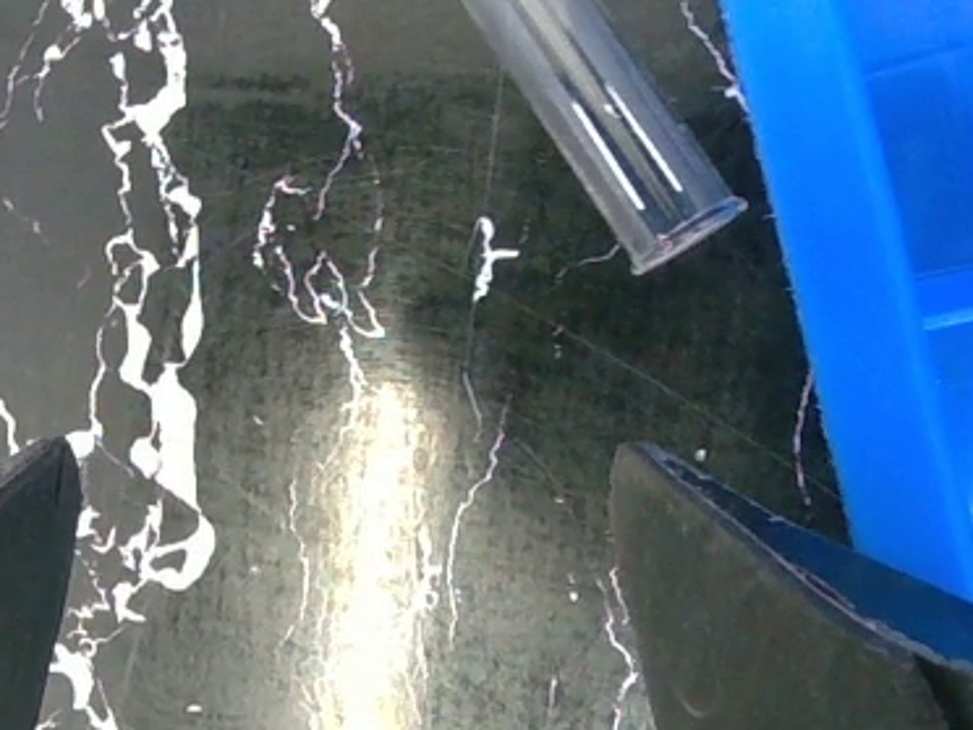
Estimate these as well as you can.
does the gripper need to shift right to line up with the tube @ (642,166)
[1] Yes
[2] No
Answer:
[1]
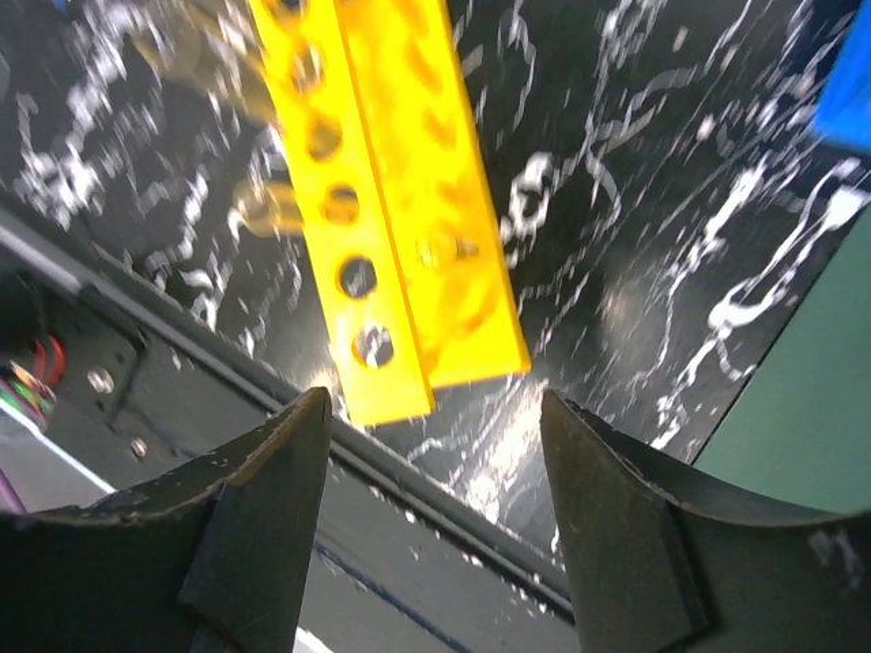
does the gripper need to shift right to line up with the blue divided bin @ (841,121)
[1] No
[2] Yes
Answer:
[2]
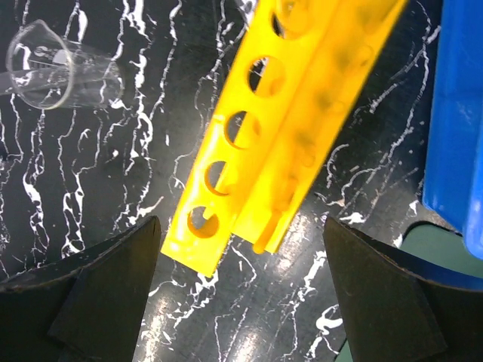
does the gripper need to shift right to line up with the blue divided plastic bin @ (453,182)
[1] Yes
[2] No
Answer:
[1]
